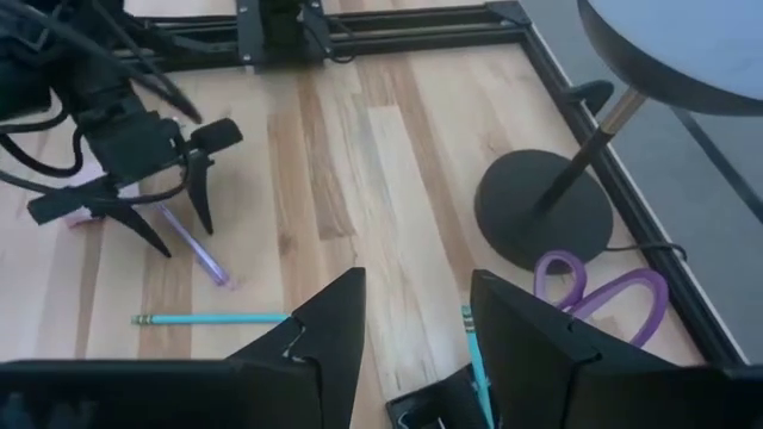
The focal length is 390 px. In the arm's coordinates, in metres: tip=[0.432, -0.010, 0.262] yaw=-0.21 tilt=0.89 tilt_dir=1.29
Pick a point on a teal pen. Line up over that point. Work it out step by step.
Teal pen: at (144, 319)
Going straight down, the gripper lands at: (367, 390)
Error right in the picture ~ -0.211 m
Error up in the picture ~ 0.056 m
Picture right, in the arm's axes = (cos(yaw), sin(yaw)) = (cos(-0.21), sin(-0.21)) = (0.978, -0.208)
Picture up, in the arm's axes = (-sin(yaw), cos(yaw)) = (0.208, 0.978)
Move = error right * picture right + error up * picture up = -0.211 * (0.978, -0.208) + 0.056 * (0.208, 0.978) = (-0.195, 0.099) m
Target = tip + move = (0.432, -0.010) + (-0.195, 0.099) = (0.237, 0.089) m
Distance to move = sqrt((-0.195)**2 + 0.099**2) = 0.219 m
Lined up to begin with (within 0.02 m)? 0.219 >= 0.02, so no
